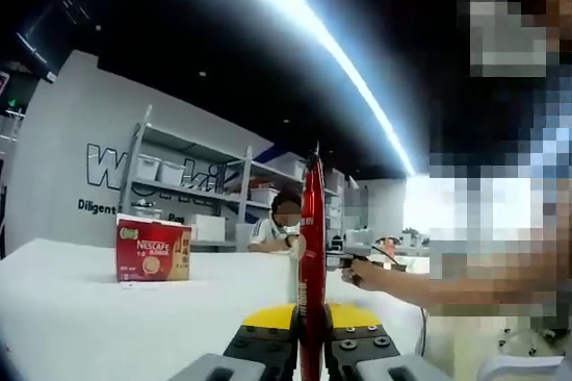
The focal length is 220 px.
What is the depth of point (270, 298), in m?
0.557
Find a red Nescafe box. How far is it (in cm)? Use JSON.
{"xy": [151, 247], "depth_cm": 47.7}
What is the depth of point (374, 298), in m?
0.597
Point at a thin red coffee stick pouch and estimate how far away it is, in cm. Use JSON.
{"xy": [312, 227], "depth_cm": 10.2}
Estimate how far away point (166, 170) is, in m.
1.900
